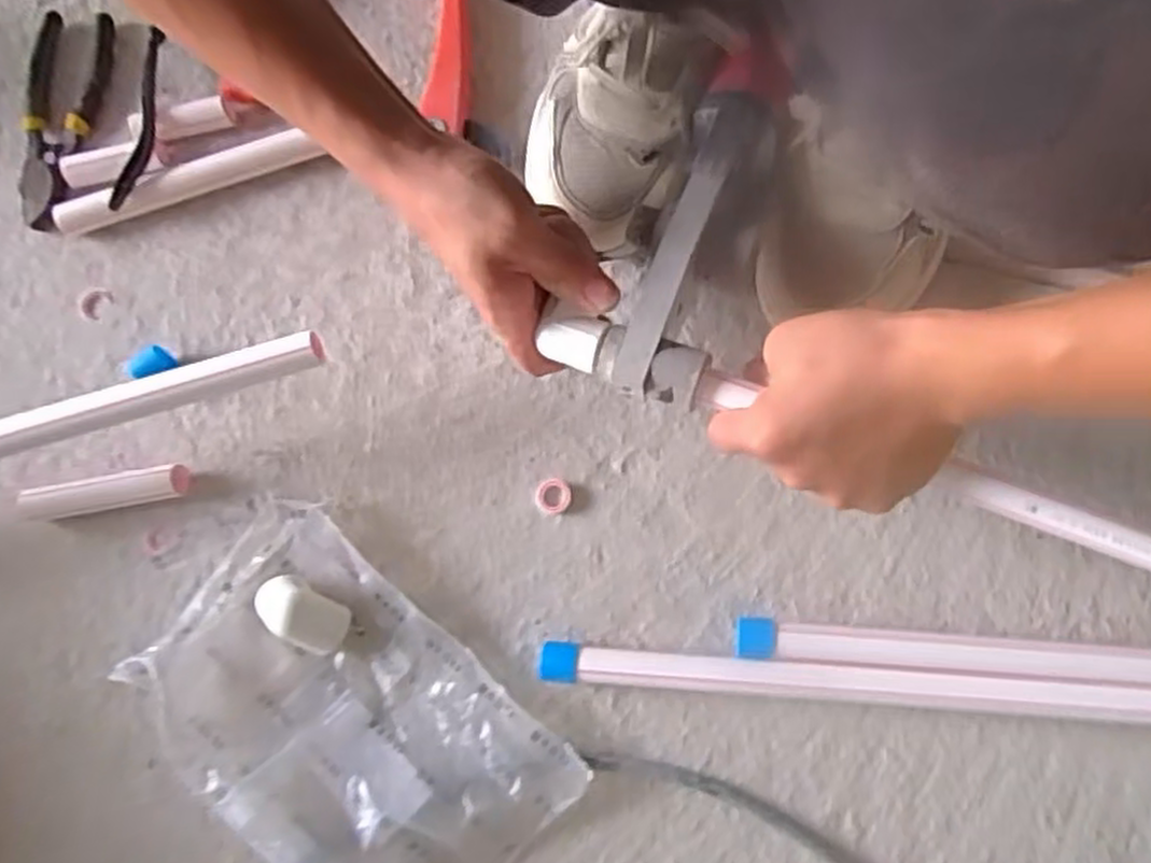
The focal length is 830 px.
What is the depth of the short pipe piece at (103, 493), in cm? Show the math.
Endpoints: (17, 509), (191, 477)
True span ~ 10.8 cm
Apparent span = sqrt((191 - 17)**2 + (509 - 477)**2) = 177 px
Distance = focal length * true span / apparent span = 830 * 10.8 / 177 = 50.6 cm
